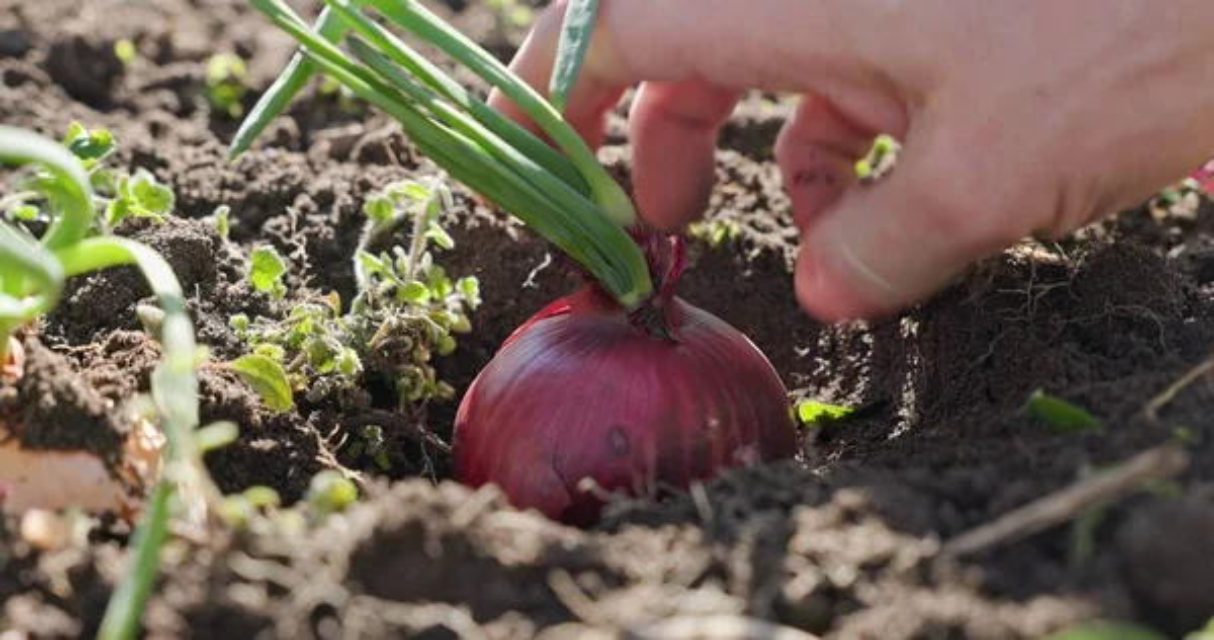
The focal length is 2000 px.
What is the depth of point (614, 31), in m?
0.473
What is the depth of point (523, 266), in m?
0.563
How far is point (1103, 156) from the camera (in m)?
0.427
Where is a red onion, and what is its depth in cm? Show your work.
Position in the image: (620, 400)
Opposite edges: (454, 436), (773, 371)
Size in the image = √((773 − 454)² + (436 − 371)²) = 326 px
Physical size ≈ 7.3 cm
Depth = focal length × physical size / size in the image = 2000 × 7.3 / 326 = 44.8 cm
